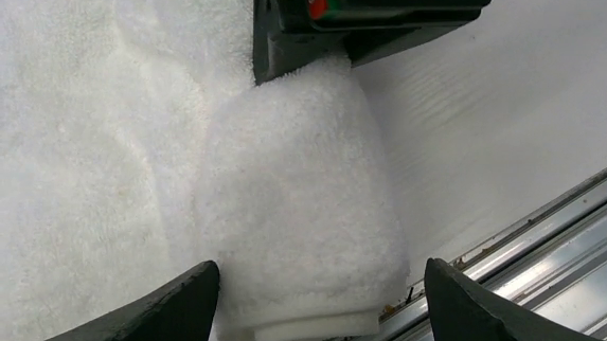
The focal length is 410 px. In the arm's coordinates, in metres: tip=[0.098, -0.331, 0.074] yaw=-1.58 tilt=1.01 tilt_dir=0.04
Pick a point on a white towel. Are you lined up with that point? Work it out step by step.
White towel: at (149, 165)
Spot straight below the gripper: (325, 269)
Error right in the picture ≈ -0.091 m
Error up in the picture ≈ 0.050 m
Picture right, in the arm's axes = (cos(yaw), sin(yaw)) = (cos(-1.58), sin(-1.58)) = (-0.009, -1.000)
Picture up, in the arm's axes = (-sin(yaw), cos(yaw)) = (1.000, -0.009)
Move = error right × picture right + error up × picture up = -0.091 × (-0.009, -1.000) + 0.050 × (1.000, -0.009) = (0.051, 0.091) m
New position = tip + move = (0.098, -0.331) + (0.051, 0.091) = (0.149, -0.240) m
Distance to move = √(0.051² + 0.091²) = 0.104 m
Lined up (within 0.02 m)? 0.104 ≥ 0.02, so no
